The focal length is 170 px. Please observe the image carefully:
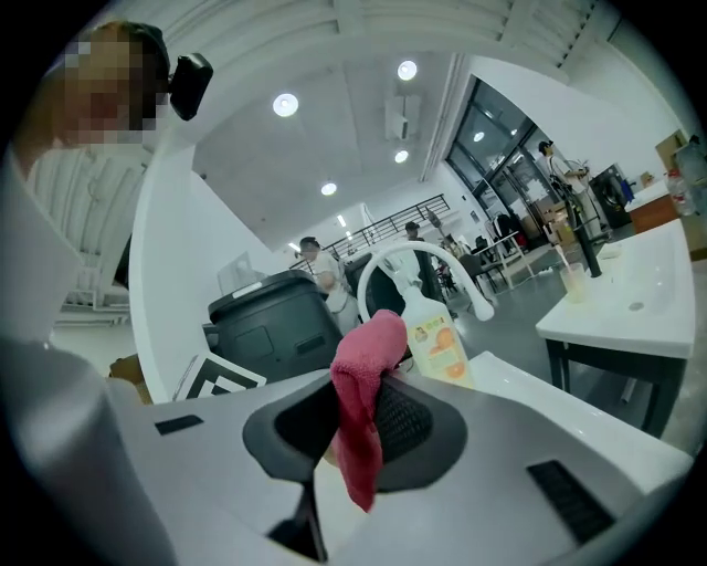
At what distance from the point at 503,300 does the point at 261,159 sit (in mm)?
6265

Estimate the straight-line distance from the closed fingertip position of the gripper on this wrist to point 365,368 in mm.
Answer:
25

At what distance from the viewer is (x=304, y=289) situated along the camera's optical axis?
741 millimetres

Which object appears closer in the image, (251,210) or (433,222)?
(433,222)

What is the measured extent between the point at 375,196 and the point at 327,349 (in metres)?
6.89

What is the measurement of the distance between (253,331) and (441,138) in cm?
705.9

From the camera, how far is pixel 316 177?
15.900 ft

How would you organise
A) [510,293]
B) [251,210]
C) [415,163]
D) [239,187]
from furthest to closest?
[415,163] > [251,210] > [239,187] > [510,293]

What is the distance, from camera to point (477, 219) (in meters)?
4.84

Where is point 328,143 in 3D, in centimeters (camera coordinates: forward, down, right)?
(392.8, -410.1, -83.9)

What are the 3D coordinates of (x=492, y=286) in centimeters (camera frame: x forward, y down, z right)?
(268.7, 3.2, 256.7)

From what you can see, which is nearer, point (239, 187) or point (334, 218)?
point (239, 187)

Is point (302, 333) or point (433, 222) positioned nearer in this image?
point (302, 333)

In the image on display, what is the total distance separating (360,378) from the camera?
84 millimetres

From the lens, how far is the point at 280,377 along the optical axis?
603mm

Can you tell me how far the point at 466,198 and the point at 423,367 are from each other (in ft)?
22.15

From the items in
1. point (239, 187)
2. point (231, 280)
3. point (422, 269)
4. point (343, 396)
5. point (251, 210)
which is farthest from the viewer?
point (251, 210)

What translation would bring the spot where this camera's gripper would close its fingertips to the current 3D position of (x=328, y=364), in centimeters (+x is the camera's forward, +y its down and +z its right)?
(55.4, 28.1, -11.6)

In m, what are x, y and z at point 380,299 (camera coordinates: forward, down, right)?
(0.900, 0.076, 0.124)

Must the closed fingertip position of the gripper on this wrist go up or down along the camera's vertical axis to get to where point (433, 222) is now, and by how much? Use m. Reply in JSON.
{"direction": "up", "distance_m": 0.970}

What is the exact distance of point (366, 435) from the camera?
0.283 feet

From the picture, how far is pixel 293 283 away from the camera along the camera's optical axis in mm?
711

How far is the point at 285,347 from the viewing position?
637mm

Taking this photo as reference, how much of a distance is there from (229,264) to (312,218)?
493.7 centimetres

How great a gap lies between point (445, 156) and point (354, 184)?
3.64 m

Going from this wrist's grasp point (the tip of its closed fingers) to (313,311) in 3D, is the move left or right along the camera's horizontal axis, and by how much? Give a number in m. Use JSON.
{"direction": "left", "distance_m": 0.190}

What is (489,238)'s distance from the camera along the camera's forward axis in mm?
4375
